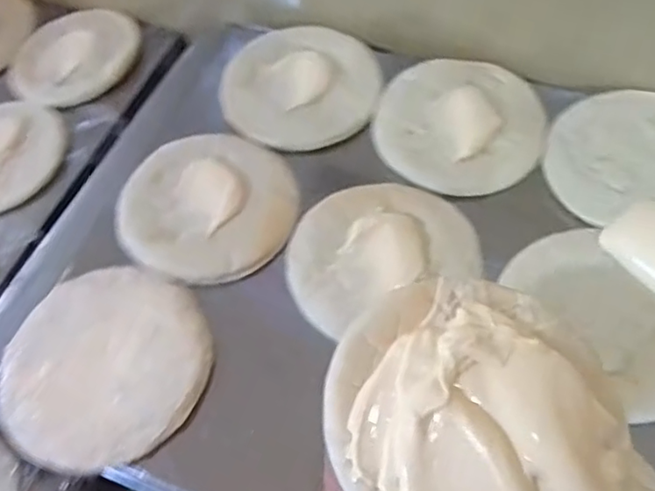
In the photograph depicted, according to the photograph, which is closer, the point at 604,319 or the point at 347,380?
the point at 347,380

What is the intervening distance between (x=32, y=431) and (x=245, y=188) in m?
0.326

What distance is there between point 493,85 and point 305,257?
33.1 centimetres

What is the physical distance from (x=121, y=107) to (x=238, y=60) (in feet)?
0.741

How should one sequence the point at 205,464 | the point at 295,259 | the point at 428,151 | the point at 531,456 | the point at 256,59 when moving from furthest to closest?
the point at 256,59
the point at 428,151
the point at 295,259
the point at 205,464
the point at 531,456

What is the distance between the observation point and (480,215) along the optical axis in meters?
0.713

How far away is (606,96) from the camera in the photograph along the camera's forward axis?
75.4 centimetres

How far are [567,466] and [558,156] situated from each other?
0.440 m

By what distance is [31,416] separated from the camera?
23.08 inches

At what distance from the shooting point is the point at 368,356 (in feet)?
1.410

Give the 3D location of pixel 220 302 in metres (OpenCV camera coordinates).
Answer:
(-0.113, 0.061, 0.654)

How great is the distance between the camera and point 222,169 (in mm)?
719

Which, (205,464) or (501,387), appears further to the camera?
(205,464)

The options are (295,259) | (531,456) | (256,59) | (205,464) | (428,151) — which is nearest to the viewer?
(531,456)

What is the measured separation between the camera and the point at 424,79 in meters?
0.777

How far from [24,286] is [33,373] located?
0.169 metres

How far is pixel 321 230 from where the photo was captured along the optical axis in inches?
26.43

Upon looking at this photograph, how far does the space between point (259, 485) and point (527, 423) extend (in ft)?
0.866

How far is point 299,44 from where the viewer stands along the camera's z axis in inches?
32.77

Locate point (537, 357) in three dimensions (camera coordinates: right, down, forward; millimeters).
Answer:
(142, 75, 417)

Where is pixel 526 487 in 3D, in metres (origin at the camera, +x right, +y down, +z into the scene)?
(0.120, 0.146, 0.371)

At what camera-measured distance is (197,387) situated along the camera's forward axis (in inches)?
23.41

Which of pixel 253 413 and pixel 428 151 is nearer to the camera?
pixel 253 413
